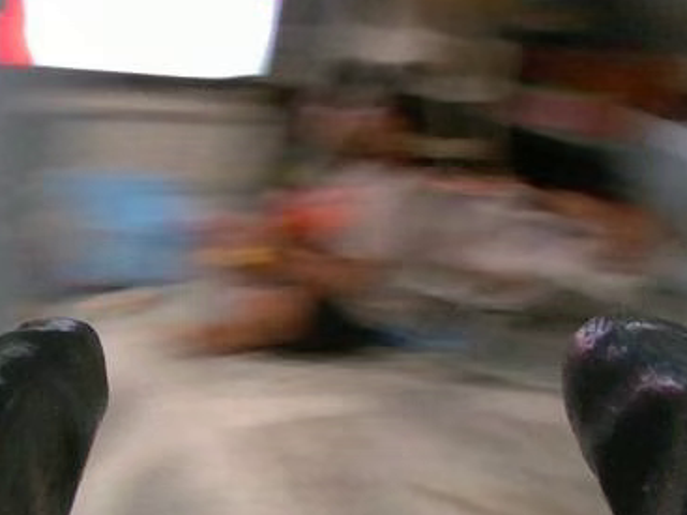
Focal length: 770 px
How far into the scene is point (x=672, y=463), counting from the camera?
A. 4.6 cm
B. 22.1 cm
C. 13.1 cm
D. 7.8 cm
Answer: D
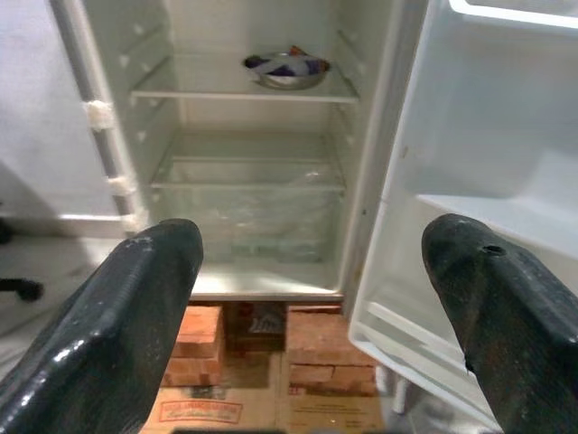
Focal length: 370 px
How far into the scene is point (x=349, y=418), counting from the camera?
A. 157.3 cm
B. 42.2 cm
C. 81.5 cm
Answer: C
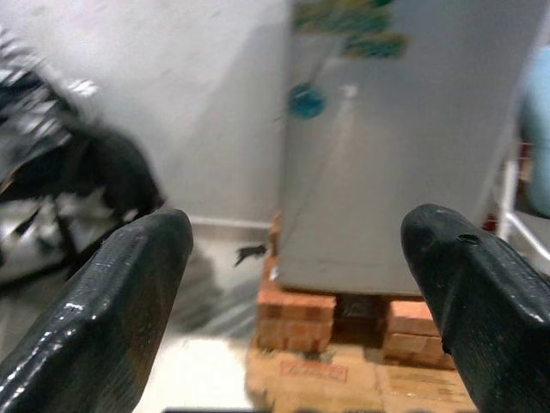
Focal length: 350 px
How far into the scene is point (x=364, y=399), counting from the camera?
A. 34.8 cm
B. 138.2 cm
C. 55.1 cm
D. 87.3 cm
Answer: D
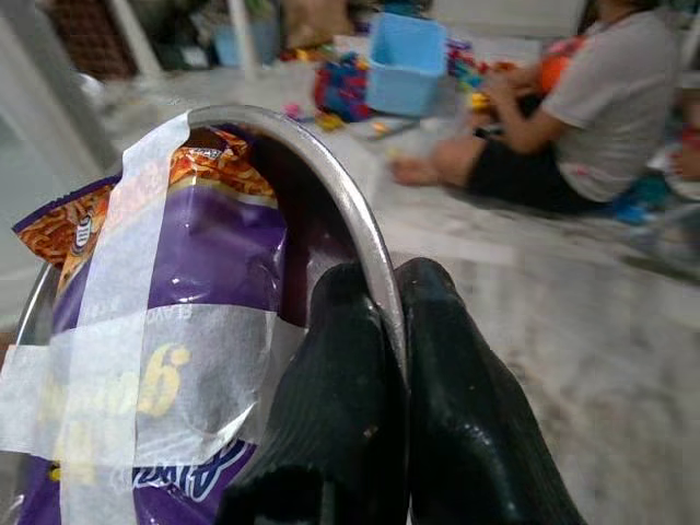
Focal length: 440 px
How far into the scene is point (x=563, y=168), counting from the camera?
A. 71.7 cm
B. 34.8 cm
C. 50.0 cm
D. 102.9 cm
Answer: D
